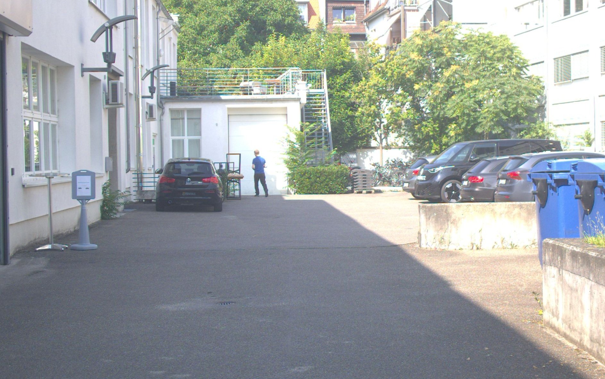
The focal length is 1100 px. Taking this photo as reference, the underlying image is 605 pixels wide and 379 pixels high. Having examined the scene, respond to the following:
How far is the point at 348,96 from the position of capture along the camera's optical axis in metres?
55.9

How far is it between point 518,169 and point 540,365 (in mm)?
18979

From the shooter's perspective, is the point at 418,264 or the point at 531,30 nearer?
the point at 418,264

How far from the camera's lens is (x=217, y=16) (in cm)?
7589

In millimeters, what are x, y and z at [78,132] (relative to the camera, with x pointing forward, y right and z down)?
(21059, -4296, -1091)

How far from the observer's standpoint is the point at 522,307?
34.8 ft

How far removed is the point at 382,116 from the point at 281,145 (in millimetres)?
7220

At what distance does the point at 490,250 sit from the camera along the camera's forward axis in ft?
52.4

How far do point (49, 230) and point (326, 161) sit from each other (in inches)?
1336

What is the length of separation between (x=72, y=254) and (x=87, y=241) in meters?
2.99

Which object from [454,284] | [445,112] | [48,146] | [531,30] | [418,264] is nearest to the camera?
[454,284]

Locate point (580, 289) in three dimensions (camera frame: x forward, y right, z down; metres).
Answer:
(7.99, 2.02, 0.72)

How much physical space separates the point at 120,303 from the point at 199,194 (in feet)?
55.5

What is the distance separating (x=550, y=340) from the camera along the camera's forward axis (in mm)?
8556

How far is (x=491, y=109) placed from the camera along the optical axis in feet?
161

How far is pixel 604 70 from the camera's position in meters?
46.4

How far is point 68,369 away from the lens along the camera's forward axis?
810cm

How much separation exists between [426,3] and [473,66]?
2086cm

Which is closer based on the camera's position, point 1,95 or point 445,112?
point 1,95

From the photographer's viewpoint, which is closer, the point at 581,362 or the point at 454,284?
the point at 581,362

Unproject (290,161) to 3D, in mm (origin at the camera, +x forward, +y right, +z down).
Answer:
(45548, -489, -1170)

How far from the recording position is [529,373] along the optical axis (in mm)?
7452

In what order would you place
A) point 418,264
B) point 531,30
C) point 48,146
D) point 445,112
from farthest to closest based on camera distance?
point 531,30
point 445,112
point 48,146
point 418,264
